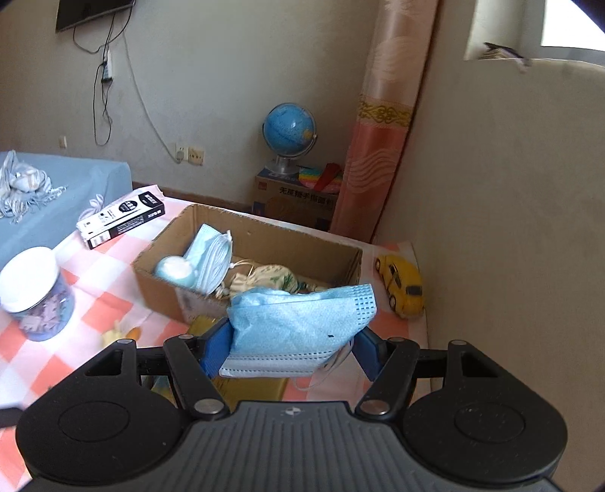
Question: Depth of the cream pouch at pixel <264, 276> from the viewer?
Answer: 31.9 cm

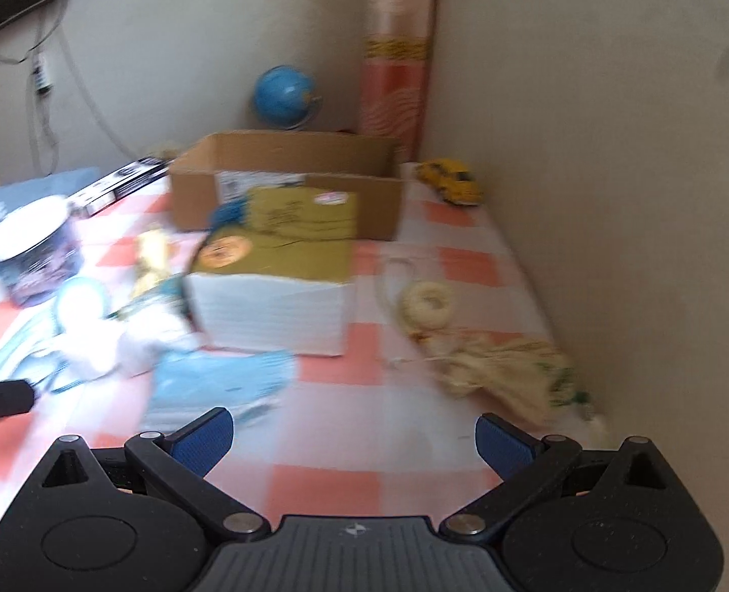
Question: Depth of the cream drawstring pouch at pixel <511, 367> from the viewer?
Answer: 19.8 cm

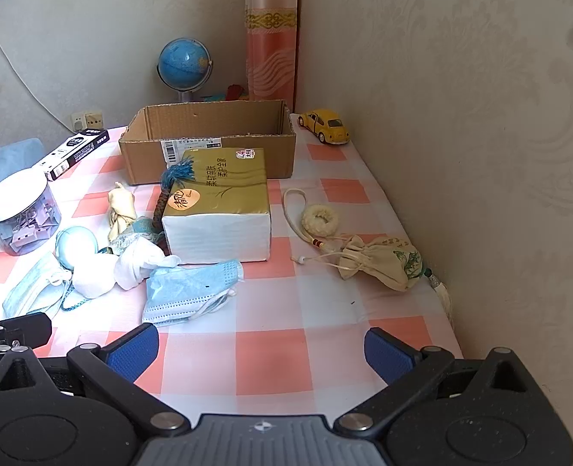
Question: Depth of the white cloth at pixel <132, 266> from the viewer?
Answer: 25.0 cm

